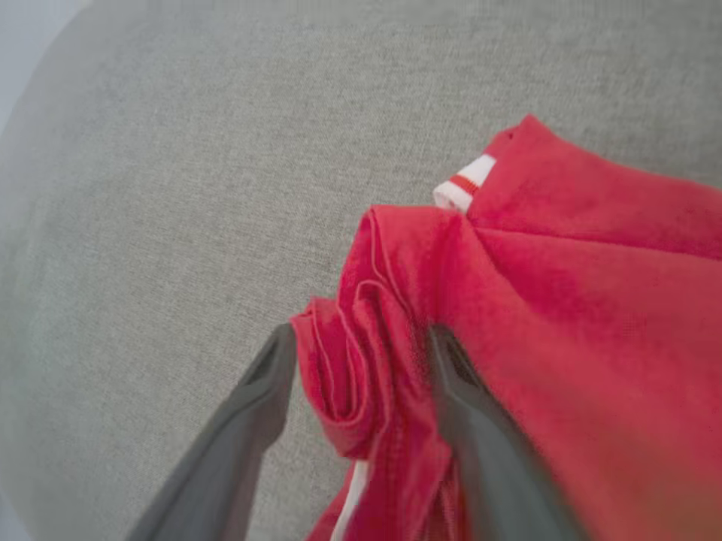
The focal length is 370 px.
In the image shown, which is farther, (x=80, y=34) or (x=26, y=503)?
(x=80, y=34)

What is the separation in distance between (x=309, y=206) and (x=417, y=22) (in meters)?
0.095

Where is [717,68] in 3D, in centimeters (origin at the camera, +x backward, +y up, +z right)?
(-10.7, 6.2, 10.8)

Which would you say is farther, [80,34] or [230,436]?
[80,34]

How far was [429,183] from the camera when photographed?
0.133 m

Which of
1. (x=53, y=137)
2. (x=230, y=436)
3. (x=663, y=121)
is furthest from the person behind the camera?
(x=53, y=137)

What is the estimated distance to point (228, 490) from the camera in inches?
2.47

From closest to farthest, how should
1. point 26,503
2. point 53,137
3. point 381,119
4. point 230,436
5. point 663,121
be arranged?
point 230,436, point 663,121, point 381,119, point 26,503, point 53,137

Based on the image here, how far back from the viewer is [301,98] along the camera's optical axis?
0.174 metres

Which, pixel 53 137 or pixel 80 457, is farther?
pixel 53 137

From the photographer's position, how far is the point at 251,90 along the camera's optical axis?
192 mm

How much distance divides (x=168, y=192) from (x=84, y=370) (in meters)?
0.107

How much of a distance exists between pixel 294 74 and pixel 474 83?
0.303ft

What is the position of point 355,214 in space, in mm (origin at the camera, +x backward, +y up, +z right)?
(-142, 22, -2)

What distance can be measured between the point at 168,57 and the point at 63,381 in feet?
0.716

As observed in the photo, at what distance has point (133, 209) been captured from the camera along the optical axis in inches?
8.08

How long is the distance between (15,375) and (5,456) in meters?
0.053

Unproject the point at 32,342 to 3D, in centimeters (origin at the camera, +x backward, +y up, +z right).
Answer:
(-22.7, -4.6, -21.0)

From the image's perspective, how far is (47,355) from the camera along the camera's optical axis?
21.6cm

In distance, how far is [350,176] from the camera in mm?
148

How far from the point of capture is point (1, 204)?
0.313 meters

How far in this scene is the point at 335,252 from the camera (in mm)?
141

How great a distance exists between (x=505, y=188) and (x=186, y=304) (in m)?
0.142
